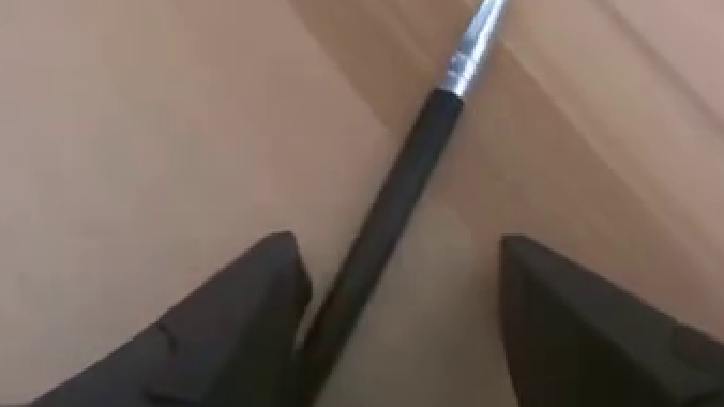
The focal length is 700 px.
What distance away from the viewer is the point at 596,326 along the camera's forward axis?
78mm

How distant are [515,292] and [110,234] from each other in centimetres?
5.8

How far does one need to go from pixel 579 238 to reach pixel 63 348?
7.5cm

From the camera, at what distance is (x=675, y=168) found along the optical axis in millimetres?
110

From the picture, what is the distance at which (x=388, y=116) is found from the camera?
4.19 inches

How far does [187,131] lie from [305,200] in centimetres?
2.1

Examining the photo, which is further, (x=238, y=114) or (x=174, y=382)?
(x=238, y=114)

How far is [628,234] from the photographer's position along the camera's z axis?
106 millimetres

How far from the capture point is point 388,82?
108 mm

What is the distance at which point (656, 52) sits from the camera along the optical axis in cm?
11.4

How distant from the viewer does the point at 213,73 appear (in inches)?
4.14

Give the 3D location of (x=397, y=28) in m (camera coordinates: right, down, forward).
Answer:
(0.006, -0.028, 0.110)

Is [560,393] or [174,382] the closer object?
[174,382]

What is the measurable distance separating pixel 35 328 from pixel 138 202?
22 millimetres

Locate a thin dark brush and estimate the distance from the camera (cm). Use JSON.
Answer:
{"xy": [444, 99], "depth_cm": 10.6}

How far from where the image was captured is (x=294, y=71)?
4.20 inches

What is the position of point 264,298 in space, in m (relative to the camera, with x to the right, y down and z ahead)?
(-0.011, 0.011, 0.082)

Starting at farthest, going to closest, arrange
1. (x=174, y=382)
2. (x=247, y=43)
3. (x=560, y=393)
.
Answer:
(x=247, y=43), (x=560, y=393), (x=174, y=382)
